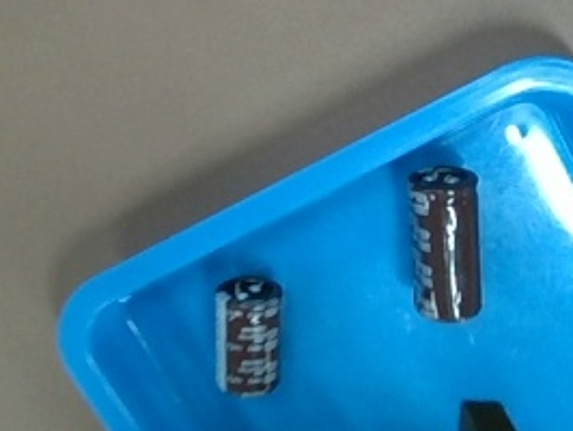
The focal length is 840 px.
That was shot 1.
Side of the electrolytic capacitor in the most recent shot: right.
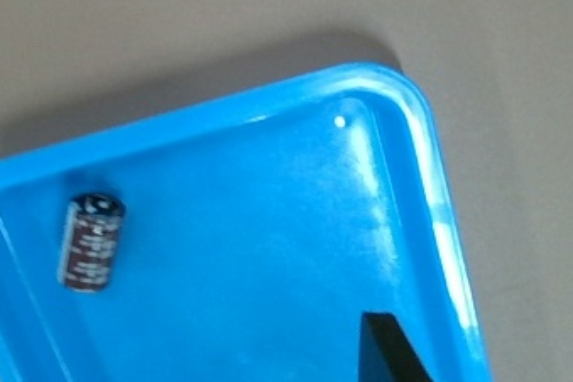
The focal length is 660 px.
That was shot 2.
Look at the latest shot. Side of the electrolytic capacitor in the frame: left.
